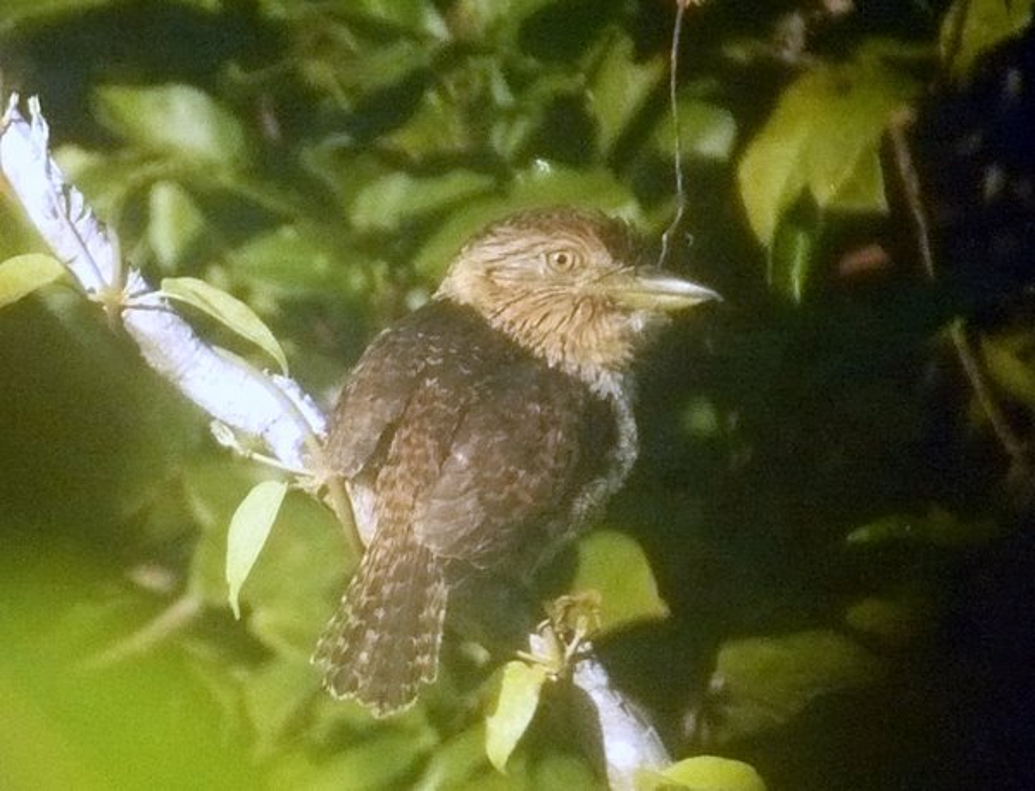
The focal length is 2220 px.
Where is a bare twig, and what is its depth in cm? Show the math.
Position in the image: (958, 326)
Edge pixels: (892, 123), (1016, 471)
Apparent size = √((1016 − 892)² + (471 − 123)²) = 369 px
Real size ≈ 11.6 cm
Distance = focal length × real size / apparent size = 2220 × 11.6 / 369 = 69.8 cm
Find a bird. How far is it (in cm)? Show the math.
Position in the image: (485, 431)
Edge pixels: (337, 697), (609, 217)
Apparent size = √((609 − 337)² + (697 − 217)²) = 552 px
Real size ≈ 16.4 cm
Distance = focal length × real size / apparent size = 2220 × 16.4 / 552 = 66.0 cm
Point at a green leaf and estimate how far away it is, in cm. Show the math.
Position in the image: (823, 143)
Edge pixels: (749, 221), (890, 69)
Apparent size = √((890 − 749)² + (221 − 69)²) = 207 px
Real size ≈ 6.3 cm
Distance = focal length × real size / apparent size = 2220 × 6.3 / 207 = 67.6 cm
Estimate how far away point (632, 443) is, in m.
0.672
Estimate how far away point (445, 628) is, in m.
0.661
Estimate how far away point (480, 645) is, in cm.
66.7
